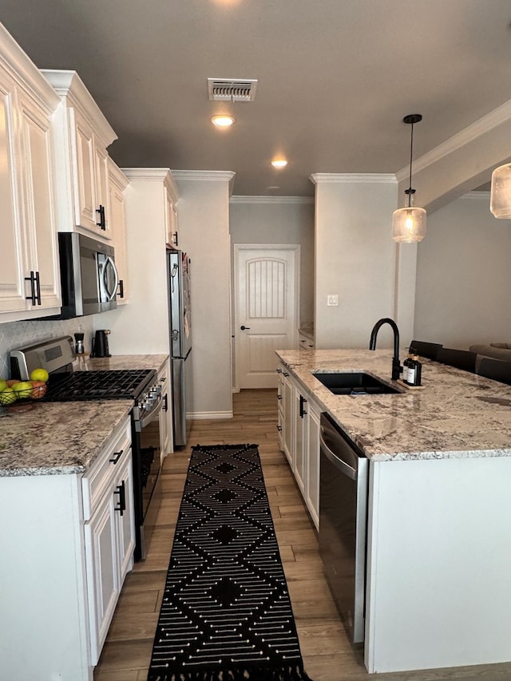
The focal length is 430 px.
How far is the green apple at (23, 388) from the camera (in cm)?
198.2
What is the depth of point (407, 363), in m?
2.375
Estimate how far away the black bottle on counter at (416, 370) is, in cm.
230.7
